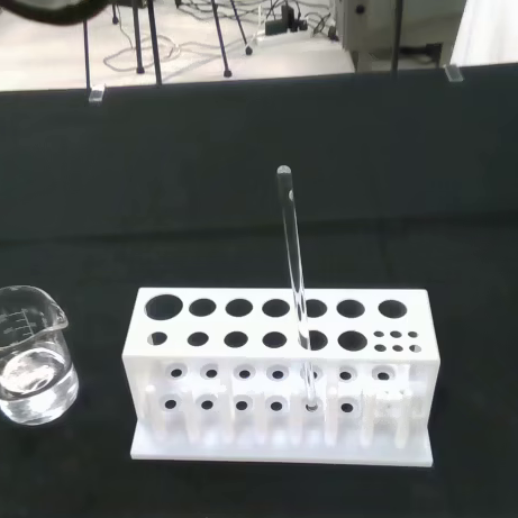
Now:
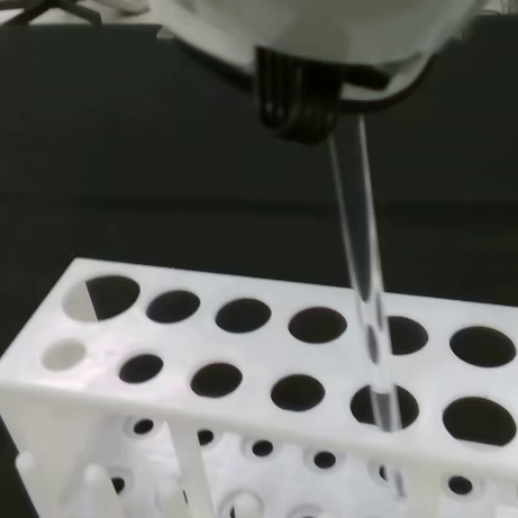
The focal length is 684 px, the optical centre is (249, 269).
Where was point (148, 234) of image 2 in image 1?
[139, 259]
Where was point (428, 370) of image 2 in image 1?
[328, 321]
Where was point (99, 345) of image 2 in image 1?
[173, 331]
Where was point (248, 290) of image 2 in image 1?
[238, 294]
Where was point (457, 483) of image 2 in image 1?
[344, 375]
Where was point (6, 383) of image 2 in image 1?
[134, 354]
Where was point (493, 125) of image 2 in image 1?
[341, 164]
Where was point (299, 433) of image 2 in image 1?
[279, 356]
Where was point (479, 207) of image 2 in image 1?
[338, 222]
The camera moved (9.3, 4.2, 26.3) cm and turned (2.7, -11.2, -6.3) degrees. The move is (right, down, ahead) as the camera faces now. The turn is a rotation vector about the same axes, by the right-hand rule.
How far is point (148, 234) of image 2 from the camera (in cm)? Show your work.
In image 1: (139, 259)
Lens distortion: small
With the camera's turn undone = (139, 259) rotated by (-2.7, 11.2, 6.3) degrees = (273, 287)
Disparity in x = 273 - 148 = 125 px
Pixels from centre = 273 - 249 = 24 px
Depth = (focal length * move right - pixels from centre * move ahead) / disparity = (684 * 9.3 - 24 * 26.3) / 125 = (6361.2 - 631.2) / 125 = 5730 / 125 = 45.8 cm
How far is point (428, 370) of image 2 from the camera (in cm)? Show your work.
In image 1: (328, 321)
Lens distortion: small
With the camera's turn undone = (328, 321) rotated by (-2.7, 11.2, 6.3) degrees = (461, 373)
Disparity in x = 461 - 428 = 33 px
Pixels from centre = 461 - 249 = 212 px
Depth = (focal length * move right - pixels from centre * move ahead) / disparity = (684 * 9.3 - 212 * 26.3) / 33 = (6361.2 - 5575.6) / 33 = 785.6 / 33 = 23.8 cm
